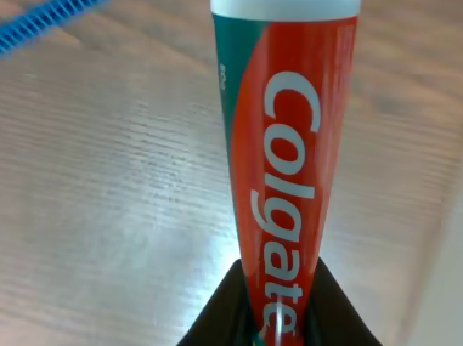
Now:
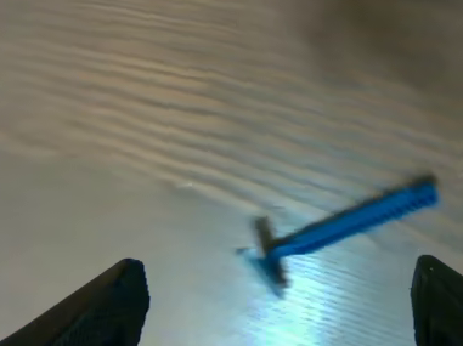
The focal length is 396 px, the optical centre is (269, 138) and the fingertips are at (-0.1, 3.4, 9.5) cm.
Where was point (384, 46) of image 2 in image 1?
out of view
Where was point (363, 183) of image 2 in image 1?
out of view
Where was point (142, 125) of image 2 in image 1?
out of view
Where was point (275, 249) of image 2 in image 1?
out of view
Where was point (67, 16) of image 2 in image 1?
out of view
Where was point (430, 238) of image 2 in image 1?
[135, 31]
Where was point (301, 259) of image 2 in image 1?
out of view
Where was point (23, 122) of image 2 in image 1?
out of view
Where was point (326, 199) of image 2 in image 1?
out of view
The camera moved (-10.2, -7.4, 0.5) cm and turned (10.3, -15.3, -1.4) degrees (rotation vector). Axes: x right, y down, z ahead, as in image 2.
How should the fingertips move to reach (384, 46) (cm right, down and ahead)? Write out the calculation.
Same point in image 1: out of view, so can't triangulate
Estimated depth ≈ 22.1 cm
Right of the camera = (x - centre x) · depth / focal length = (384 - 269) · 22.1 / 396 = 6.4 cm
Down from the camera = (y - centre y) · depth / focal length = (46 - 138) · 22.1 / 396 = -5.1 cm
From the fingertips = (right, down, depth) - fingertips = (6.4, -5.1, 22.1) - (-0.1, 3.4, 9.5) = (6.5, -8.5, 12.6) cm
Between the fingers? no
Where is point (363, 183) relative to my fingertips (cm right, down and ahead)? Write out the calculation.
Same point in image 1: out of view, so can't triangulate
Estimated depth ≈ 22.8 cm
Right of the camera = (x - centre x) · depth / focal length = (363 - 269) · 22.8 / 396 = 5.4 cm
Down from the camera = (y - centre y) · depth / focal length = (183 - 138) · 22.8 / 396 = 2.6 cm
From the fingertips = (right, down, depth) - fingertips = (5.4, 2.6, 22.8) - (-0.1, 3.4, 9.5) = (5.5, -0.8, 13.3) cm
Between the fingers? no
